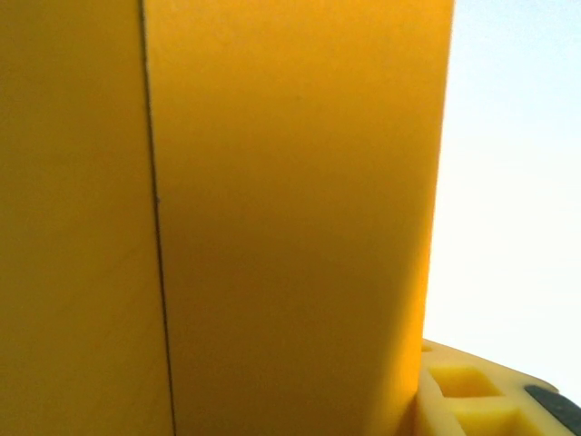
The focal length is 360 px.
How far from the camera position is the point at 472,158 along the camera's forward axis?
232 mm

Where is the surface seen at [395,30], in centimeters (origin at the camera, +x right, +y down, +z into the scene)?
(1.4, -2.4, 4.6)

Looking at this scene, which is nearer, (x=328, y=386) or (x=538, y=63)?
(x=328, y=386)

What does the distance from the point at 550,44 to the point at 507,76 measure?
0.029 meters

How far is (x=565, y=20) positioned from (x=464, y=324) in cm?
19.9

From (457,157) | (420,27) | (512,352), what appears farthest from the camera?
(457,157)

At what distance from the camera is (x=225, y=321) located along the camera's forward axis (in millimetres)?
59

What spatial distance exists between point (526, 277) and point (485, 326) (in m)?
0.039

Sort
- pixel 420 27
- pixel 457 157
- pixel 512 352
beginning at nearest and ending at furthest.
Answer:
1. pixel 420 27
2. pixel 512 352
3. pixel 457 157

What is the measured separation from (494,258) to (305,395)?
0.668ft

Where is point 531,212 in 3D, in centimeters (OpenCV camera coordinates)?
(14.9, -0.4, 21.5)

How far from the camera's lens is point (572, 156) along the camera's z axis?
0.688 feet

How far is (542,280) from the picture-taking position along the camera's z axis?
0.209 metres

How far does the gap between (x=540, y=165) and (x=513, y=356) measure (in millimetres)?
117

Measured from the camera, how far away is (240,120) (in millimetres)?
52

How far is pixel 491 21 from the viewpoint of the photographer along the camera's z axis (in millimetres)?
236

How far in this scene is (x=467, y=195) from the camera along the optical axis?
0.758 ft

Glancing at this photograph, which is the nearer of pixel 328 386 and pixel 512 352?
pixel 328 386

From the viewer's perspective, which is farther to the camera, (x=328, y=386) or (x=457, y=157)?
(x=457, y=157)

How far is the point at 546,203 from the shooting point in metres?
0.212

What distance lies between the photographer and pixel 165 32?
49 millimetres

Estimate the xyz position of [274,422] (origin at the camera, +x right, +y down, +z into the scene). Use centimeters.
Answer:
(-0.2, 3.6, 6.3)
